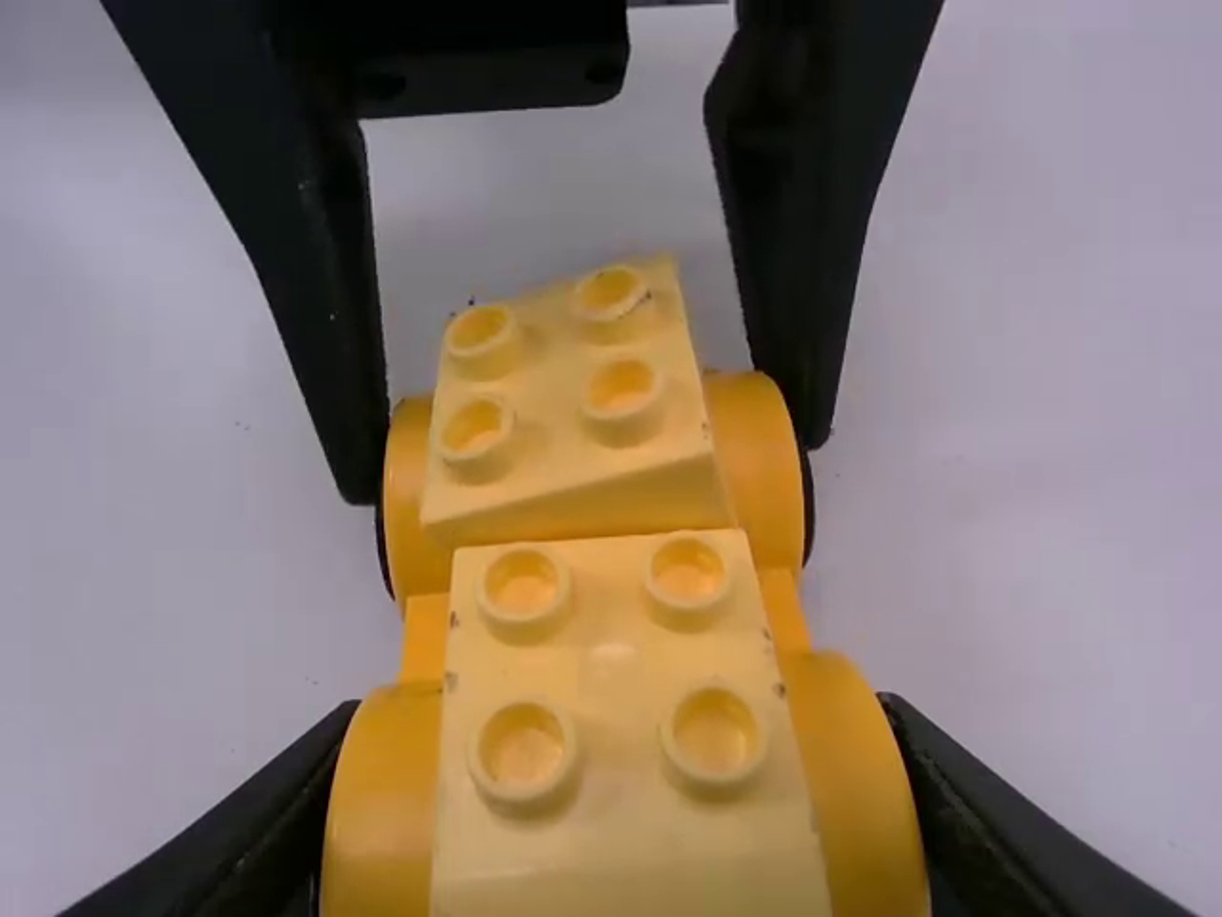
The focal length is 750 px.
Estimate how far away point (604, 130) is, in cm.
22.9
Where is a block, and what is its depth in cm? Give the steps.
Position in the image: (621, 778)
Opposite edges: (443, 723), (791, 723)
Size in the image = 791 - 443 = 348 px
Physical size ~ 3.3 cm
Distance = focal length * physical size / size in the image = 750 * 3.3 / 348 = 7.1 cm
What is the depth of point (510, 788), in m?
0.065
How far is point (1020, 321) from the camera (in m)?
0.169
